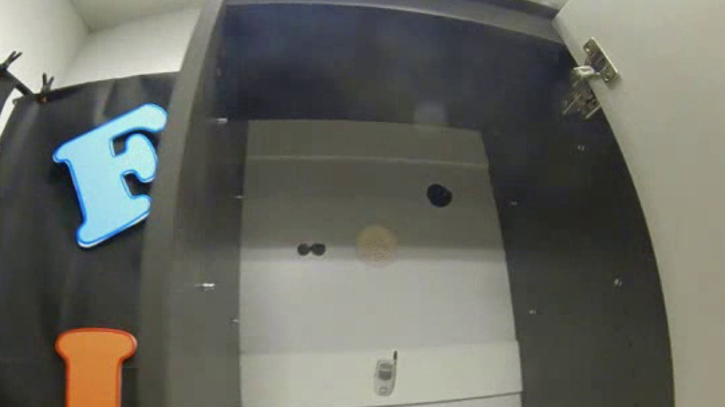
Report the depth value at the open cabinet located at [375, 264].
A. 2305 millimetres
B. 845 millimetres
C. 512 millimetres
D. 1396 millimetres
C
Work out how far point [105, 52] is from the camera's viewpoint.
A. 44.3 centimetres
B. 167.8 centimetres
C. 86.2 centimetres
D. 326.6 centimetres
B
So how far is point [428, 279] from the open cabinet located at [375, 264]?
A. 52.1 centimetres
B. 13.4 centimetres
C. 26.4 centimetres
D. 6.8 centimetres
D
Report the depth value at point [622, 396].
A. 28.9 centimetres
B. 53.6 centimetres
A
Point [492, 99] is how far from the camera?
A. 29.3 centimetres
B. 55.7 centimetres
B
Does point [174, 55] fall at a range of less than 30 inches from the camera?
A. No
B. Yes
A
